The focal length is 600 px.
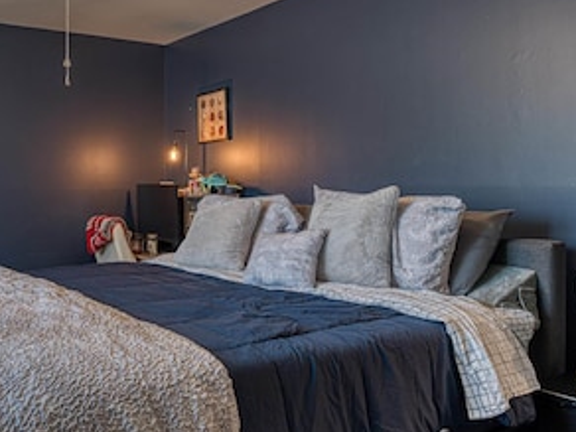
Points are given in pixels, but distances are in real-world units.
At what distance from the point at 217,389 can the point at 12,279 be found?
1365 millimetres

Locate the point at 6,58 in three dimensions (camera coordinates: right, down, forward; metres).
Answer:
(-2.17, -1.22, 4.29)

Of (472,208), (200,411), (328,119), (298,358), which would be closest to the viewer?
(200,411)

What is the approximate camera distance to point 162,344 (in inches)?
64.7

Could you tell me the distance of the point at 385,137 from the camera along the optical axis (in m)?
3.60

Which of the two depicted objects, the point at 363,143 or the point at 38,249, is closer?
the point at 363,143

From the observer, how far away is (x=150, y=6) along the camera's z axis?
13.4ft

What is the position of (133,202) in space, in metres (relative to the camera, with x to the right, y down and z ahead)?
(-1.36, -0.12, 5.10)

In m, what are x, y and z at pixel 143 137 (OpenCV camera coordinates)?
(-1.28, -0.70, 5.12)

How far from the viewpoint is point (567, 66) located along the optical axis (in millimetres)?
2890

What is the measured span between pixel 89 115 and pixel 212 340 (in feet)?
11.5

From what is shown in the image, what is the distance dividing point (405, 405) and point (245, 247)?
148 cm

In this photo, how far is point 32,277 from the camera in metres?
2.67

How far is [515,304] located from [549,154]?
75 cm

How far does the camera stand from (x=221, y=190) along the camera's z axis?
14.8 feet

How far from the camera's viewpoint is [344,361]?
6.14 feet

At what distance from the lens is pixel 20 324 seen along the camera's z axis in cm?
170

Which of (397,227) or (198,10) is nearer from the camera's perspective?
(397,227)

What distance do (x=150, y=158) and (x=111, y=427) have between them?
406 cm

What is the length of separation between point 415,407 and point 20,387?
1.25 meters

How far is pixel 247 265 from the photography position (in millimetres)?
3161

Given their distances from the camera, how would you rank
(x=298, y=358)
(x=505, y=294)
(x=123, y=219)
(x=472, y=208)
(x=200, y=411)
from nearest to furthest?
(x=200, y=411) → (x=298, y=358) → (x=505, y=294) → (x=472, y=208) → (x=123, y=219)

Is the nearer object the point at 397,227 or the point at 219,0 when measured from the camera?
the point at 397,227
